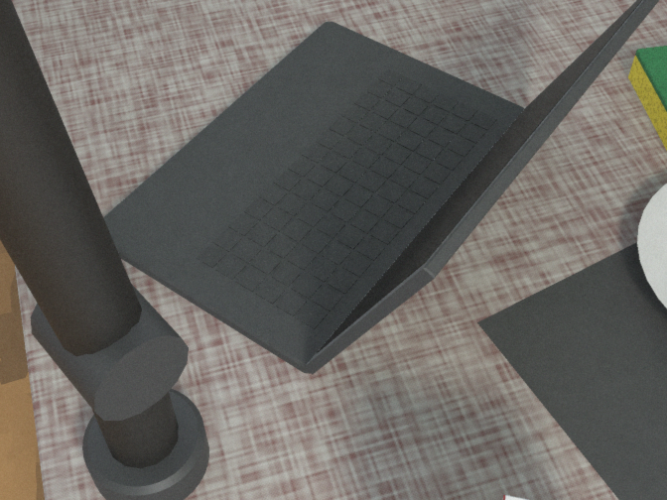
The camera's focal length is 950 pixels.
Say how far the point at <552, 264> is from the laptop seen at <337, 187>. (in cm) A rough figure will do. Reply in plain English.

That's roughly 18 cm.

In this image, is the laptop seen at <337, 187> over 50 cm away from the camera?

Yes.

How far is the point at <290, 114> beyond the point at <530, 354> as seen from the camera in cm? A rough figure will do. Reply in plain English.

Just about 14 cm.

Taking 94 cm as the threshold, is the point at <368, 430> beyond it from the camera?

No.

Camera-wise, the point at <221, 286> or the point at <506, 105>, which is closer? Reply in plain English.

Looks like the point at <221, 286>.

